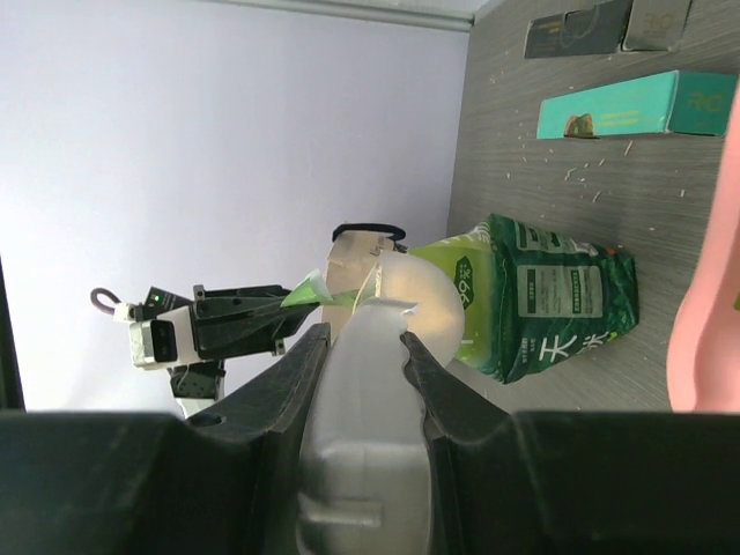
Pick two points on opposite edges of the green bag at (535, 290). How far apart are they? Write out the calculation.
True size ≈ 14.1 cm
Edges: (504, 217), (565, 358)
Apparent size = sqrt((565 - 504)^2 + (358 - 217)^2) = 154 px
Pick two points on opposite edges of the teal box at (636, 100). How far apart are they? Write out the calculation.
True size ≈ 4.1 cm
Edges: (636, 78), (637, 133)
Apparent size = sqrt((637 - 636)^2 + (133 - 78)^2) = 55 px
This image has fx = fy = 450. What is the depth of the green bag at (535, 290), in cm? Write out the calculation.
Depth = focal length * true size / apparent size = 450 * 14.1 / 154 = 41.2 cm
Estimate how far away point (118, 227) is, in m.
0.946
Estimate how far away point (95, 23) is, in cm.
83.5
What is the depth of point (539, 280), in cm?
40.0
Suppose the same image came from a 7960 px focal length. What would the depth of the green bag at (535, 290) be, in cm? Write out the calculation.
Depth = focal length * true size / apparent size = 7960 * 14.1 / 154 = 728.8 cm
